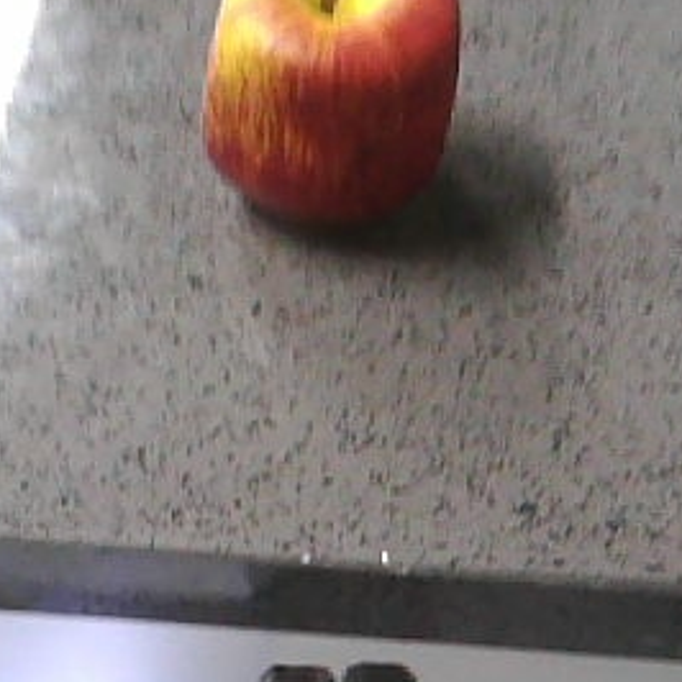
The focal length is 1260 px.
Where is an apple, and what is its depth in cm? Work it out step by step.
Position in the image: (332, 70)
Opposite edges: (211, 56), (452, 96)
Apparent size = √((452 - 211)² + (96 - 56)²) = 244 px
Real size ≈ 5.9 cm
Depth = focal length × real size / apparent size = 1260 × 5.9 / 244 = 30.5 cm
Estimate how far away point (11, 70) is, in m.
0.37
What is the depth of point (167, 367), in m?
0.31
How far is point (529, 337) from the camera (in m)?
0.32
